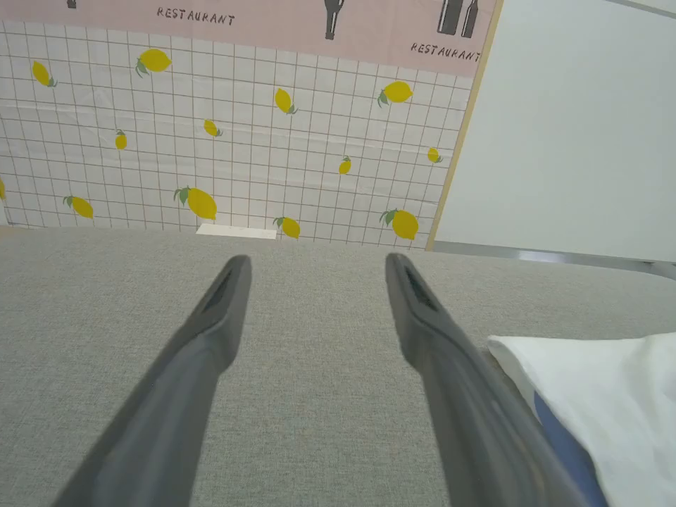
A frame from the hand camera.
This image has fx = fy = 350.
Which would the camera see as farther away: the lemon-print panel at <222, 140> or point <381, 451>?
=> lemon-print panel at <222, 140>
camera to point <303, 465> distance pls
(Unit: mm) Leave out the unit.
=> 216
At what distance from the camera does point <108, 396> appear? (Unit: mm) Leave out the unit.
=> 229
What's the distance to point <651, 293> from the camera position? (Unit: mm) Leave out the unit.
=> 522
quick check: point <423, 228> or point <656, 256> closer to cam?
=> point <423, 228>
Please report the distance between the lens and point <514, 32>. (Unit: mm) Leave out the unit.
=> 969
